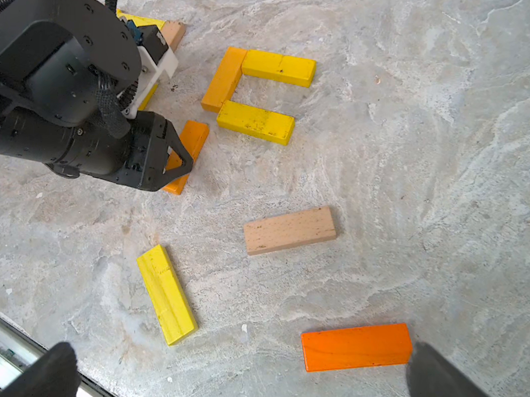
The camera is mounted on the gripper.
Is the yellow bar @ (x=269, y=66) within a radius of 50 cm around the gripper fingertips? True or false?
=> true
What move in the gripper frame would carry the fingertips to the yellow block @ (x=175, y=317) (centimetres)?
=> 6.0 left, 17.9 down and 16.7 forward
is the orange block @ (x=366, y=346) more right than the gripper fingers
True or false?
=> true
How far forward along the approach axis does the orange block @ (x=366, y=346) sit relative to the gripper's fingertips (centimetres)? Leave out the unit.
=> 13.1
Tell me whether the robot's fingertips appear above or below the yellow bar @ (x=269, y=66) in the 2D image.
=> below
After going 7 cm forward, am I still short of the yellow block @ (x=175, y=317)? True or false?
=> true
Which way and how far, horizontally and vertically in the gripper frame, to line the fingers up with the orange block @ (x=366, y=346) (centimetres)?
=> 10.9 right and 16.9 down
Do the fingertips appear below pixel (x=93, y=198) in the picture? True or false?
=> true
